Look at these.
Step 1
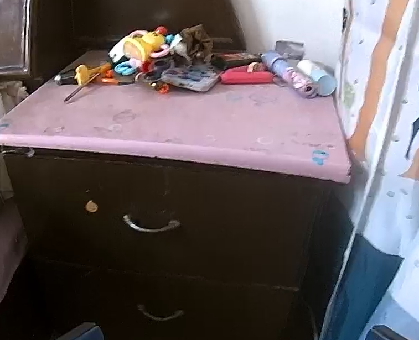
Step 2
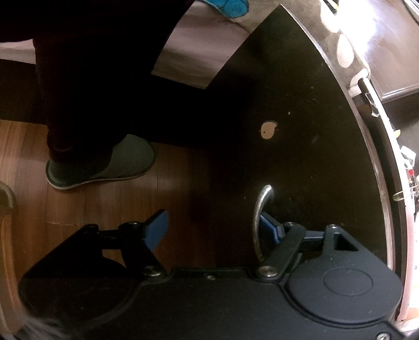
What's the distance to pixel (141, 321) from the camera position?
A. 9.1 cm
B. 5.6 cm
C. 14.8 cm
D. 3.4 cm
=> D
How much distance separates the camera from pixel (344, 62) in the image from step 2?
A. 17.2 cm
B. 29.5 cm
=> B
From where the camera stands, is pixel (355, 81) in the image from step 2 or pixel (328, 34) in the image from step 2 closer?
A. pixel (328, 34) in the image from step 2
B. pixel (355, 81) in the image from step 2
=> A
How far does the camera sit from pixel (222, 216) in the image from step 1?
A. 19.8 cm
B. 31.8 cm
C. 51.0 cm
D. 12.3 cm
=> C
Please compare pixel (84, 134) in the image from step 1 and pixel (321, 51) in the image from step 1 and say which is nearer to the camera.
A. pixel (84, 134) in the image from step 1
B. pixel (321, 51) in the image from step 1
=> A
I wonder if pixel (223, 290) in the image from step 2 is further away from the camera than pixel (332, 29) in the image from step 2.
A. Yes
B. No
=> B
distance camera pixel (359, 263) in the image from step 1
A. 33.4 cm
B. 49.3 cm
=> B
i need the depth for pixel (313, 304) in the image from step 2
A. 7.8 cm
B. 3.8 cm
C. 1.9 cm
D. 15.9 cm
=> B
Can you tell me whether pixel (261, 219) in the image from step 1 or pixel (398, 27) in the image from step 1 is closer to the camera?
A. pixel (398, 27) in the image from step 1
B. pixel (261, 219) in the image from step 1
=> A
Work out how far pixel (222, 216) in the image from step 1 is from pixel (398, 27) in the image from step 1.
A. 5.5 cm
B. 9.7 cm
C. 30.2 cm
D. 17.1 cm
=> C
